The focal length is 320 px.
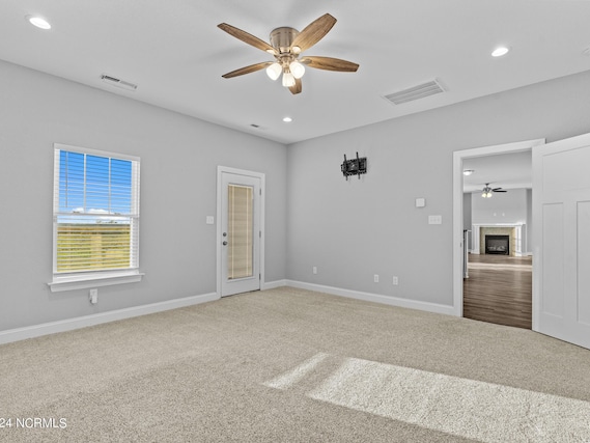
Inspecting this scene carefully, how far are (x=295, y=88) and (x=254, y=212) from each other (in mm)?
2880

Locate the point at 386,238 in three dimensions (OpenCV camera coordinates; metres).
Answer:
(1.38, 0.25, 4.77)

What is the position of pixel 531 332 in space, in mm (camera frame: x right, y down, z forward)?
(2537, 1188, 3339)

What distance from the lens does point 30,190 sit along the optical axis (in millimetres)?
3340

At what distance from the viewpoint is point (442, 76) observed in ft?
11.0

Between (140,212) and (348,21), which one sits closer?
(348,21)

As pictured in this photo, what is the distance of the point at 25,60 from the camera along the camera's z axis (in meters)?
3.18

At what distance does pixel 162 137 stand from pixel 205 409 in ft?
11.7

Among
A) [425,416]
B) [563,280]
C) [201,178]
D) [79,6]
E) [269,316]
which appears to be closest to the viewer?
[425,416]

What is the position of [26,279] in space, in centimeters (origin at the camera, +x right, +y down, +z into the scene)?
(-268, 58, 330)

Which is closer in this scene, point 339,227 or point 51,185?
point 51,185

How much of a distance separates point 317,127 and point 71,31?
3.28 metres

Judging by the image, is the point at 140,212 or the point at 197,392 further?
the point at 140,212

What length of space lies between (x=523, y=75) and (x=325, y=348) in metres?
3.44

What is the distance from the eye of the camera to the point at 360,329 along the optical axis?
3513 millimetres

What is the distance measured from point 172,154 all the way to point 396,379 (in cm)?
389

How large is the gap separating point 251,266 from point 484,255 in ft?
35.0

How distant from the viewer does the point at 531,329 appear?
11.3 feet

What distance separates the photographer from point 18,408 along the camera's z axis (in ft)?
6.66

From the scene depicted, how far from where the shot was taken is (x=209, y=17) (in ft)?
8.10

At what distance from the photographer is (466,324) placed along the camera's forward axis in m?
3.66

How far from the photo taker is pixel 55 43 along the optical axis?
2.89 metres

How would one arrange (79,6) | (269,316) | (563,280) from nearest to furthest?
(79,6), (563,280), (269,316)
